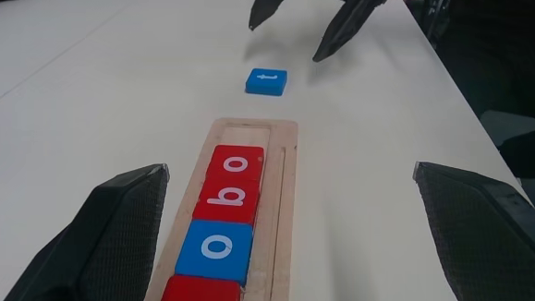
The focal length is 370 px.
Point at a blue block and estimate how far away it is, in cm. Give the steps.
Location: (217, 246)
Edge pixels: (183, 244), (249, 256)
Size in pixels = sqrt((249 - 183)**2 + (256 - 244)**2) = 67 px
Actual size ~ 2.8 cm
Distance from the camera = focal length * actual size / size in pixels = 370 * 2.8 / 67 = 15.5 cm
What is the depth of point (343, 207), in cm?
19.7
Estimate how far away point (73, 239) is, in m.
0.06
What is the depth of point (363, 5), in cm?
29.8
